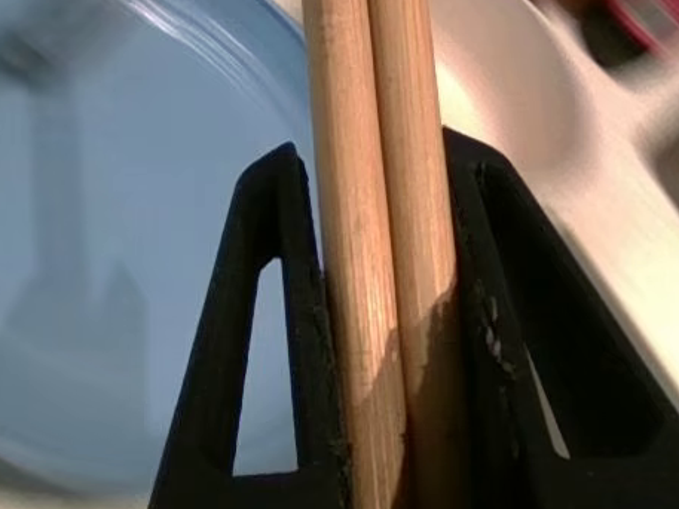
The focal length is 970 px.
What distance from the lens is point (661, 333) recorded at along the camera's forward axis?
486 millimetres

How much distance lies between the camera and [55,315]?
0.287 m

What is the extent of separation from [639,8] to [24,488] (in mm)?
413

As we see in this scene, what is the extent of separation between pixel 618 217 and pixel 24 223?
32.5 centimetres

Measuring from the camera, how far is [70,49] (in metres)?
0.337

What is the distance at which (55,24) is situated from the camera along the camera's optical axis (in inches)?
13.30

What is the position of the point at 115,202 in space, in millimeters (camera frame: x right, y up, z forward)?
(-76, 17, 319)

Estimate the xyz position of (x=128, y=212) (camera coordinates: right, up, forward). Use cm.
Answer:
(-7.2, 1.4, 31.9)

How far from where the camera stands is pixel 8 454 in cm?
25.9

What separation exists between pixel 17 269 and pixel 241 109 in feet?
0.359

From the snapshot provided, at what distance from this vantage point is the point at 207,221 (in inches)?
13.16

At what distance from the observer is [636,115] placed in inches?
22.98

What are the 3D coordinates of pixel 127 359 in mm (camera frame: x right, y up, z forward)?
(-66, -32, 294)

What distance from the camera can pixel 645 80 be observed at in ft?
1.984

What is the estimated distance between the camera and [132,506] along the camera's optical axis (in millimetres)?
284
